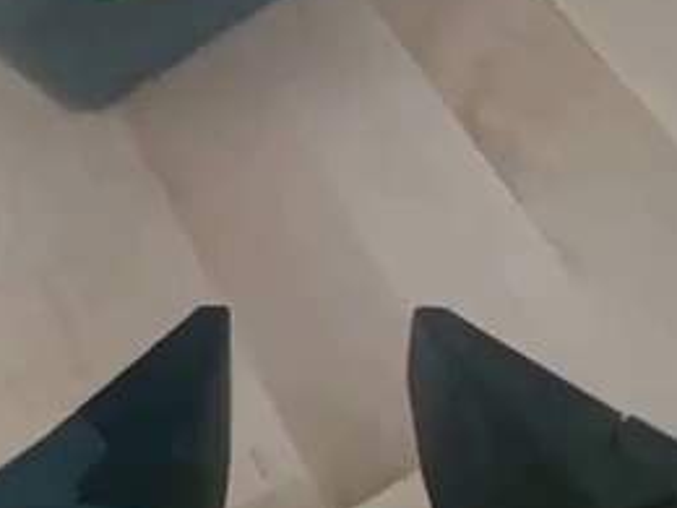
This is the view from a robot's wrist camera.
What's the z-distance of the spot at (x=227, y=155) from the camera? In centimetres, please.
Approximately 27.7cm
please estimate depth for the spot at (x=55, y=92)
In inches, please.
Approximately 10.8in
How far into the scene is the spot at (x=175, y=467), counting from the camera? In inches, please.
Approximately 2.7in
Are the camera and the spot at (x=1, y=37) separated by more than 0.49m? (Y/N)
N
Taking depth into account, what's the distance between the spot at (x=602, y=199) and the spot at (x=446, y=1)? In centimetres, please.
Approximately 8.3cm
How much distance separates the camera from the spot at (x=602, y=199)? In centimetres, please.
Approximately 25.9cm
